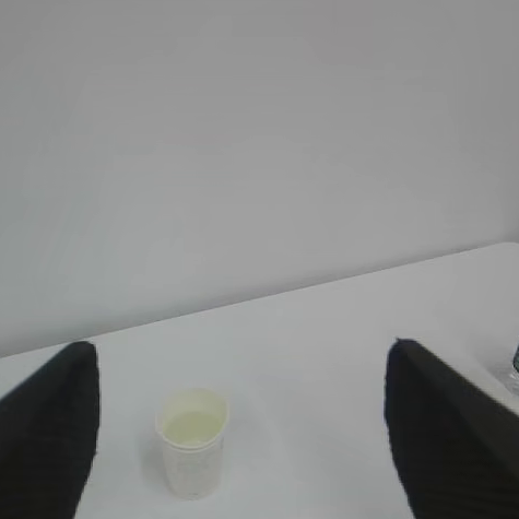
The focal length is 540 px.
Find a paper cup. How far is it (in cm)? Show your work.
Pixel: (192, 421)
Endpoints: (162, 444), (222, 444)
Size in the image = 222 - 162 = 60 px
True size ≈ 5.4 cm
Depth = focal length × true size / size in the image = 540 × 5.4 / 60 = 48.6 cm
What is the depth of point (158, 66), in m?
0.61
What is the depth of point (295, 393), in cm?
63.3
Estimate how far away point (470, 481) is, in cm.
8.0
